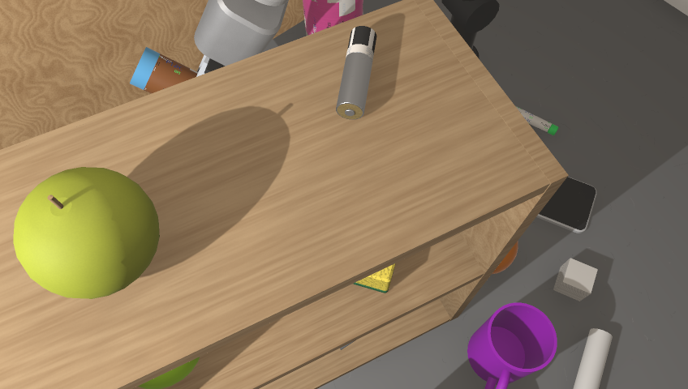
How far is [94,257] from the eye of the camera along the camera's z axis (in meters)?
0.251

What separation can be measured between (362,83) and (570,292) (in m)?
0.455

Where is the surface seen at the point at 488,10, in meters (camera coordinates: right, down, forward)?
(0.189, -0.240, 0.694)

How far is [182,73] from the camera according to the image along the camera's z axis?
56.4cm

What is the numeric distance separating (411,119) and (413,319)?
359mm

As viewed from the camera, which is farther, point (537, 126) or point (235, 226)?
point (537, 126)

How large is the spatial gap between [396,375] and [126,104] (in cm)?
43.8

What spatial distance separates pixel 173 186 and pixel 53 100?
0.849m

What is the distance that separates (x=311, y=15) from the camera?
2.497ft

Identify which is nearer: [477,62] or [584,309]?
[477,62]

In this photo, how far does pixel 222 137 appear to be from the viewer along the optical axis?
34.3cm

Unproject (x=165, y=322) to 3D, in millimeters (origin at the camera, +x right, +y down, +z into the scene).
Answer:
(-98, 70, 290)

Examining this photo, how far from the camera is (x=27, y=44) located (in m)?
0.907

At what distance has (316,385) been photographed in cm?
61.1

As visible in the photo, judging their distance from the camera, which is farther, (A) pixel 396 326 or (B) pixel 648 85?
(B) pixel 648 85

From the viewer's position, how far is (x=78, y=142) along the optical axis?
0.342m

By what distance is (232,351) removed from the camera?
0.456m
